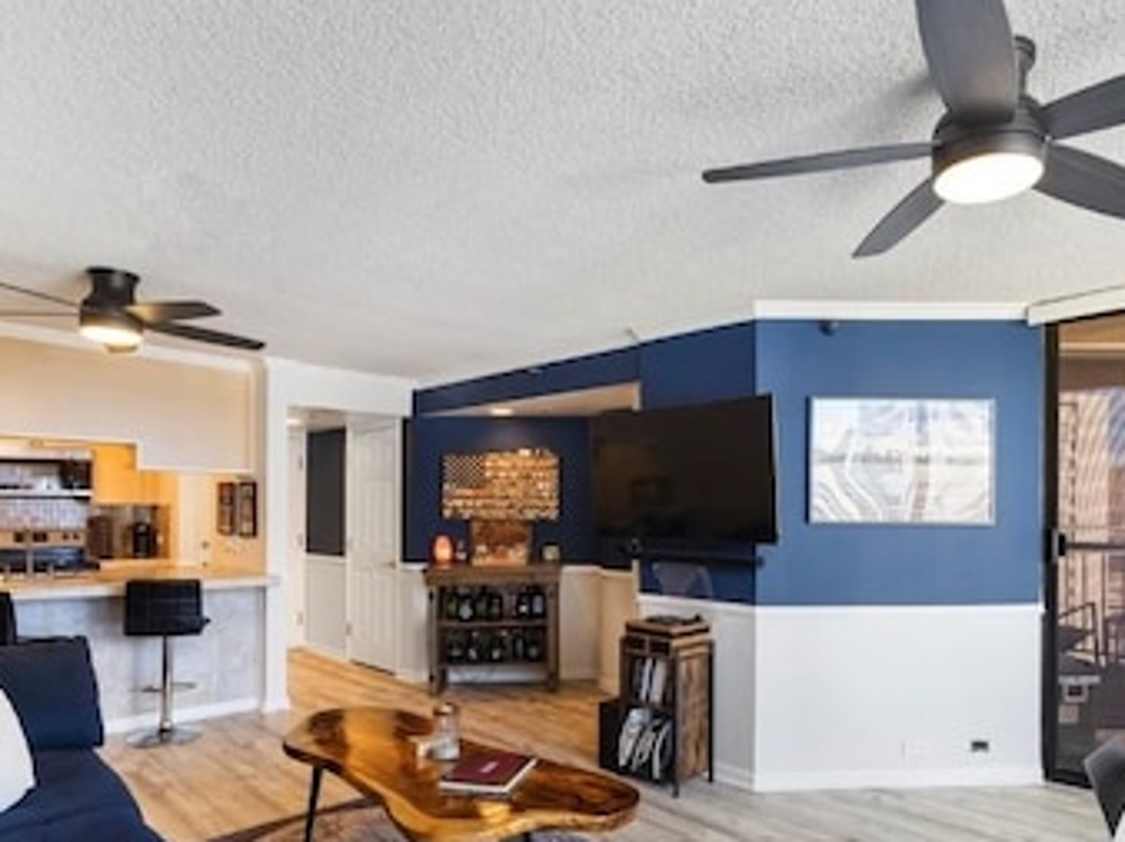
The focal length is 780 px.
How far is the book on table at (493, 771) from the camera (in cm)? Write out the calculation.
Opposite edges: (441, 774), (529, 774)
True size ≈ 28.8 cm
Size in pixels = 529 − 441 = 88 px
Depth = focal length × true size / size in pixels = 780 × 28.8 / 88 = 255.3 cm
